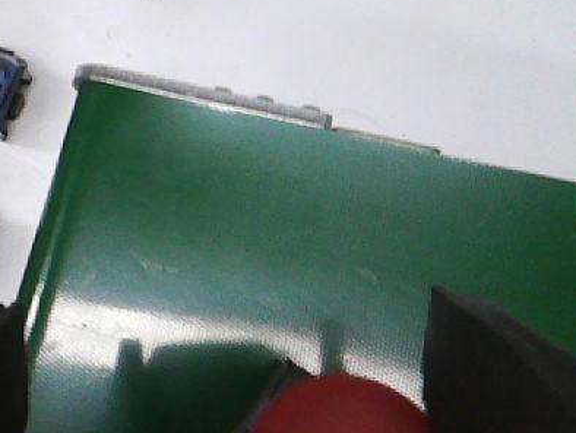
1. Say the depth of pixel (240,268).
roughly 20.4 centimetres
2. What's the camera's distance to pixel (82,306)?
roughly 19.9 centimetres
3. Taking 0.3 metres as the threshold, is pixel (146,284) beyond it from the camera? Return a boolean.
false
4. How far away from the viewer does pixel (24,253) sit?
roughly 26.8 centimetres
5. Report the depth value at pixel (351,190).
roughly 21.1 centimetres
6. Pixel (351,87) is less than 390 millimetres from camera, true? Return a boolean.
true
